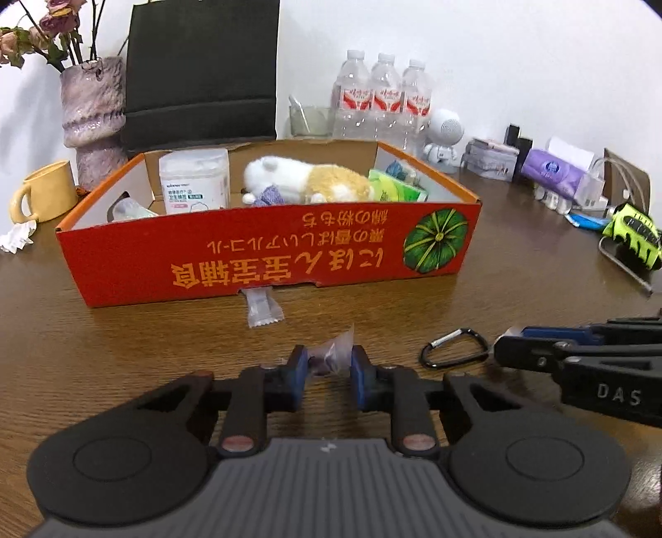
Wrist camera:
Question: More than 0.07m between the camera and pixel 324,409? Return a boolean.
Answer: true

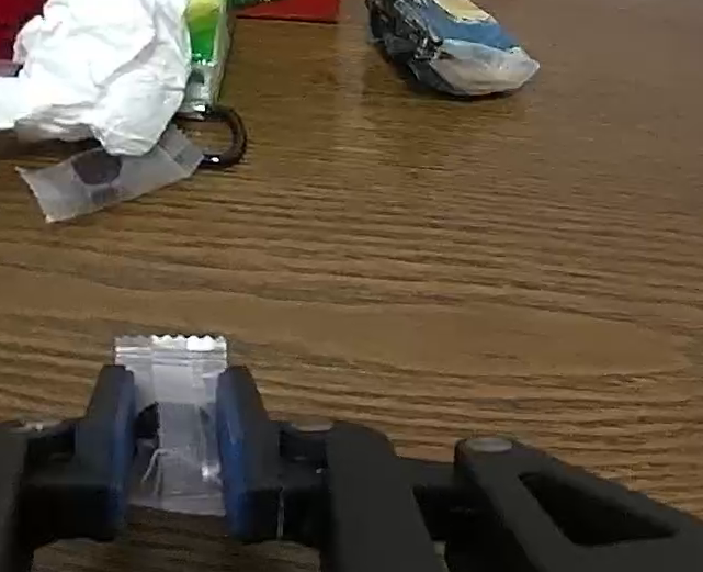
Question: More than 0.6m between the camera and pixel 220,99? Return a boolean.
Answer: false

